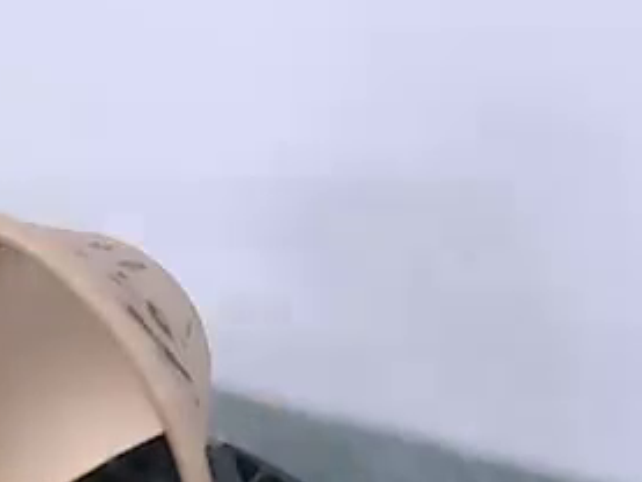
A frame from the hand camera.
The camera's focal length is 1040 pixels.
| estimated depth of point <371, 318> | 51cm. |
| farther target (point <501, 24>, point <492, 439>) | Point <492, 439>. |
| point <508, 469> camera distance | 50cm. |
